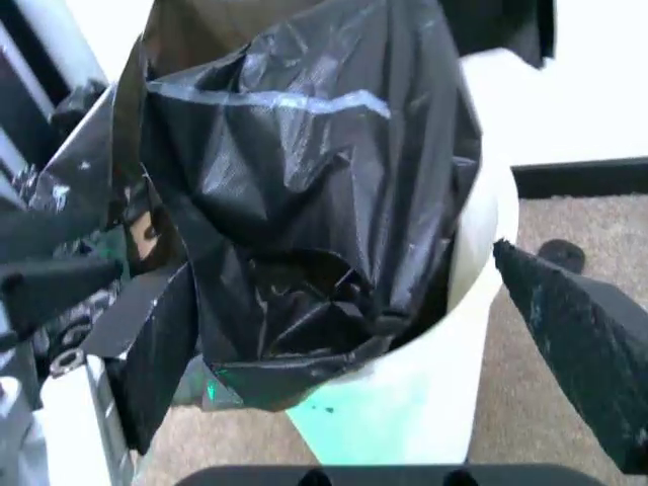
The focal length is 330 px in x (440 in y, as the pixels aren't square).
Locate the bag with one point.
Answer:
(304, 182)

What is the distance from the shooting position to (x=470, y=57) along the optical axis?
513 mm

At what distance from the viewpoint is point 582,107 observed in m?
0.498

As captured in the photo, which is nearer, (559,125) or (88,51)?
(559,125)

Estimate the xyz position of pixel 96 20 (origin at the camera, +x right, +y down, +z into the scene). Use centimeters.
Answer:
(-48.5, -36.7, 70.8)

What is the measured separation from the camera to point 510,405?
16.29 inches

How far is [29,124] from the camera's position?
1.011 m

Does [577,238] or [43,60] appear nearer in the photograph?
[577,238]

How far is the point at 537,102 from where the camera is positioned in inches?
20.26

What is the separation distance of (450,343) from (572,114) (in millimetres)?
484

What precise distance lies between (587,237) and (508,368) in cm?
22.9

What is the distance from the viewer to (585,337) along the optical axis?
0.266 ft

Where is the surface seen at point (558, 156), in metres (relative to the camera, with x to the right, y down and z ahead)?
(0.398, -0.113, 0.547)

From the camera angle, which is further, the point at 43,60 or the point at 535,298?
the point at 43,60

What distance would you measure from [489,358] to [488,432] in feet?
0.269

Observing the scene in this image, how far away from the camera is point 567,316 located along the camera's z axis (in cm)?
8.7

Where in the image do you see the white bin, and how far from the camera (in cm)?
(446, 374), 22.2 cm

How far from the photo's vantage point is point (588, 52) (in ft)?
1.507

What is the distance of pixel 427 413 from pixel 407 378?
5.7cm
